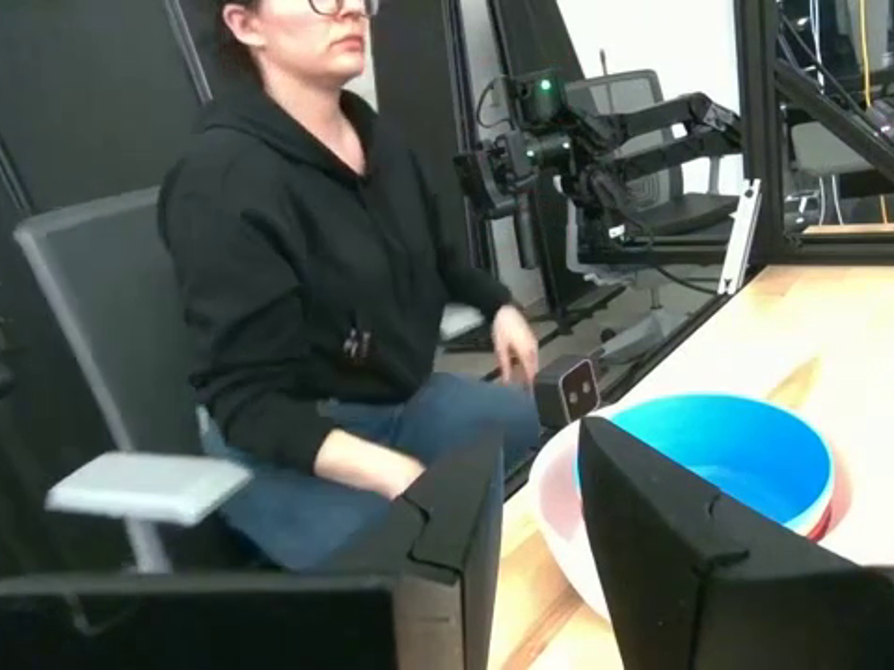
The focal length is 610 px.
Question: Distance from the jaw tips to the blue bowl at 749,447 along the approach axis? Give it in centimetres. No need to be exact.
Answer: 19 cm.

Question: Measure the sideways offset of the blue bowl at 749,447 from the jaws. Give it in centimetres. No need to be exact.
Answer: Right: 13 cm.

